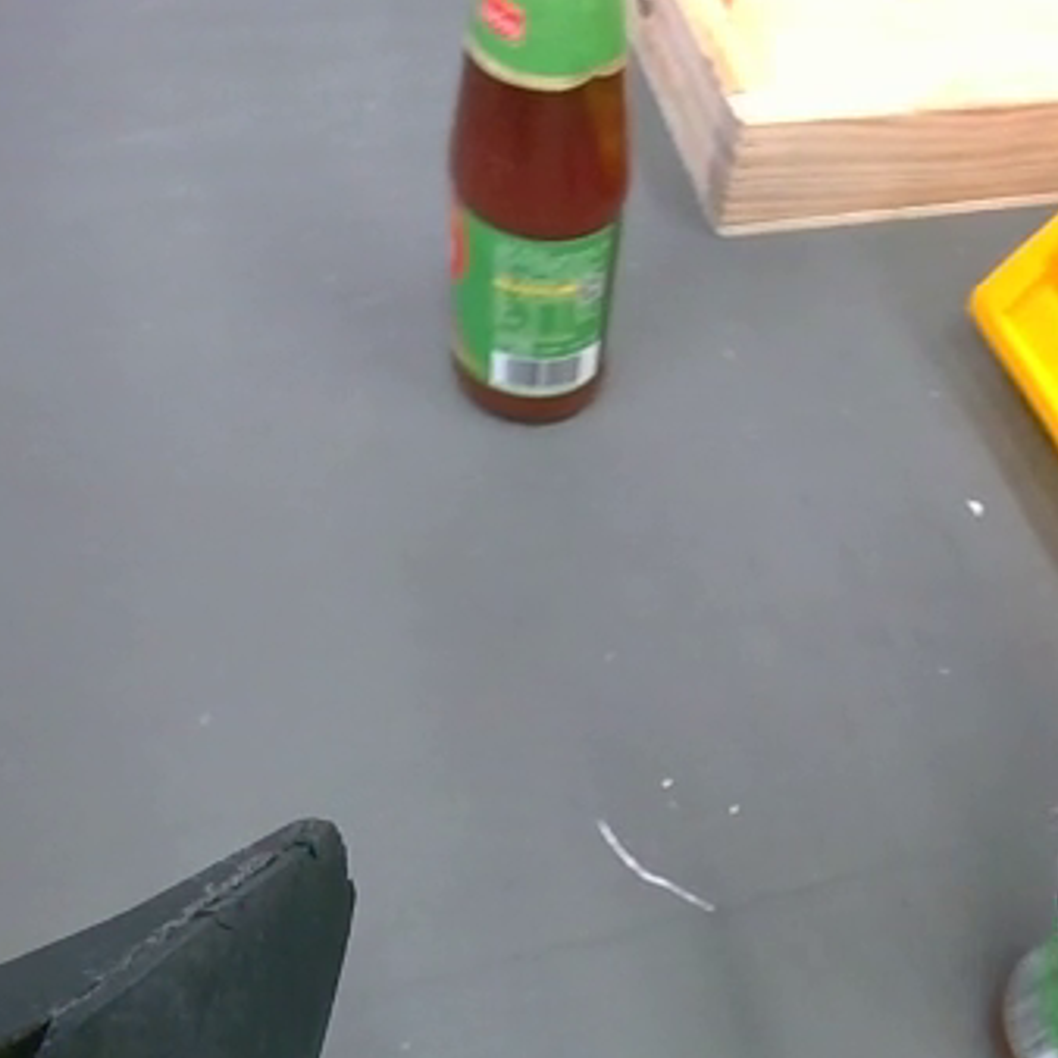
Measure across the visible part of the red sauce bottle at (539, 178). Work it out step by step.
True size ~ 4.9 cm
Endpoints: (452, 178), (627, 178)
Size in the image = 627 - 452 = 175 px
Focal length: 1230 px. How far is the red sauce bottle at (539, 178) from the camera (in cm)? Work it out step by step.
Distance from the camera = focal length * true size / size in the image = 1230 * 4.9 / 175 = 34.4 cm
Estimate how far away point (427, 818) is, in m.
0.346
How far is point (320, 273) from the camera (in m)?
0.436
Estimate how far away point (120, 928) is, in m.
0.107
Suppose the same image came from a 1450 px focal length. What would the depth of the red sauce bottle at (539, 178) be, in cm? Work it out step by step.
Distance from the camera = focal length * true size / size in the image = 1450 * 4.9 / 175 = 40.6 cm
